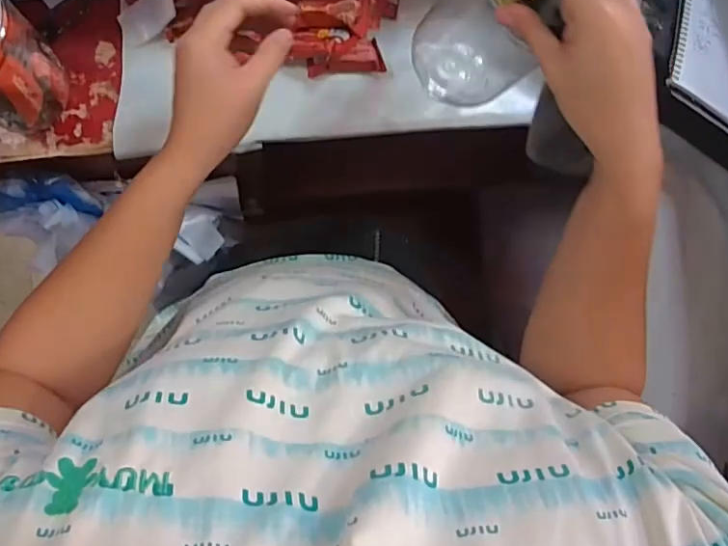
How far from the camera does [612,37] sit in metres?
0.273

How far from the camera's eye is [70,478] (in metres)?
0.199

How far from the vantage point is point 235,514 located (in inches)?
7.86

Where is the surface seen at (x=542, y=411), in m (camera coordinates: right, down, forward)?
(0.087, 0.067, 0.273)

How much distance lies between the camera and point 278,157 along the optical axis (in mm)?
909

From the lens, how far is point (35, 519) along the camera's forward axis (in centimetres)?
17.6

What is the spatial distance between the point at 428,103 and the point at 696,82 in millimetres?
277

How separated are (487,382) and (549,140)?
0.167m

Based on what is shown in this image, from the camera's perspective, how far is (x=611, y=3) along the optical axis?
0.897 ft

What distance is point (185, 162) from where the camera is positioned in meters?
0.382

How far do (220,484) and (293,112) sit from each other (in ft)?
1.346

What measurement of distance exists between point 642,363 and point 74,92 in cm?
56.8

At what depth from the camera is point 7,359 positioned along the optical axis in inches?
13.35

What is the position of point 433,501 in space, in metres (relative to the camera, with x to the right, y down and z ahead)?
(0.029, 0.088, 0.217)

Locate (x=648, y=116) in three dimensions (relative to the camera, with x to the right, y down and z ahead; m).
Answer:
(0.163, -0.079, 0.299)

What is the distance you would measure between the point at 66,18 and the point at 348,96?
31.4 cm

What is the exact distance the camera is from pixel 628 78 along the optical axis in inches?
10.98
